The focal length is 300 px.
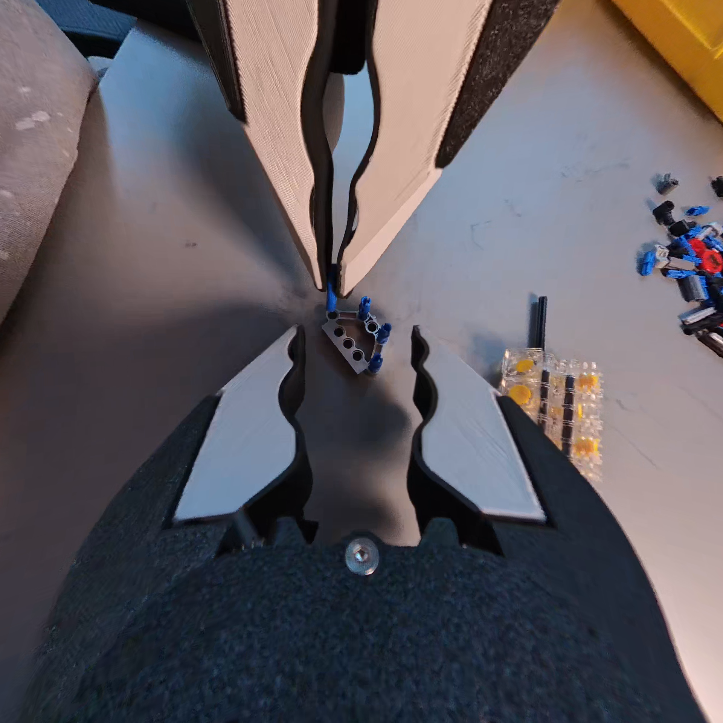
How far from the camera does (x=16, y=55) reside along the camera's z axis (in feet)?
0.533

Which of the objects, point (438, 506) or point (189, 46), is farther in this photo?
point (189, 46)

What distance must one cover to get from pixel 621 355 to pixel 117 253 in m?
0.294

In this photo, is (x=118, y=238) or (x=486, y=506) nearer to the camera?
(x=486, y=506)

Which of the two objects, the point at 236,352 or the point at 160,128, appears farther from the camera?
the point at 160,128

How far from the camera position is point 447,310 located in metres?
0.177

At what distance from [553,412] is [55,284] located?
10.30 inches

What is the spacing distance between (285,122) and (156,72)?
20.3cm

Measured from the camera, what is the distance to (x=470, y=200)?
20.0 cm

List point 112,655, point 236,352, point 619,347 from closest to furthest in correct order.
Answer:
point 112,655 < point 236,352 < point 619,347

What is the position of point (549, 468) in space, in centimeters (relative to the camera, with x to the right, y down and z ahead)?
(4.4, 2.5, 7.2)

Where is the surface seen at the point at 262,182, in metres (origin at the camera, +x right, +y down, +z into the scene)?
(-0.062, -0.111, 0.188)

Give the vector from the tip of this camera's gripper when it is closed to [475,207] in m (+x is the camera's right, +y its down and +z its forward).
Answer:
(0.075, -0.087, 0.046)

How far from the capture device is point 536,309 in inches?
7.20

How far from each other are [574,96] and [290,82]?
0.903 ft

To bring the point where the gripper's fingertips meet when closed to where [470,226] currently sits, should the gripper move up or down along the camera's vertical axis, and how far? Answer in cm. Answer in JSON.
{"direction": "up", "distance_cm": 7.2}

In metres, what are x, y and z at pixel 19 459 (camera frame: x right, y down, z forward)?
(-0.153, 0.044, 0.136)

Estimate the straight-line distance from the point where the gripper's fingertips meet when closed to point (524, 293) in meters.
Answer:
0.108

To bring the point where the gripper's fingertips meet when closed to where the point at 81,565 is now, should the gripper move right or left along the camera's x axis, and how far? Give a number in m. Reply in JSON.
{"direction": "left", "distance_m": 0.050}

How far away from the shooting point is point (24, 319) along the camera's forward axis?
0.499ft

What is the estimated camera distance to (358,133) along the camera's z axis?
0.676 ft

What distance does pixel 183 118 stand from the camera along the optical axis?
19.5 centimetres

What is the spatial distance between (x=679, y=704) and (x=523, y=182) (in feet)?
0.814

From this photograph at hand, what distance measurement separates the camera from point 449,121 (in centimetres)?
8.1

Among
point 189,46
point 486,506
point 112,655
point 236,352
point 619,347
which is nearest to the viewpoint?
point 112,655

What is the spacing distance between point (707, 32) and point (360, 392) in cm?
36.7

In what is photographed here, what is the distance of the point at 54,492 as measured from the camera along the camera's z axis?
0.438ft
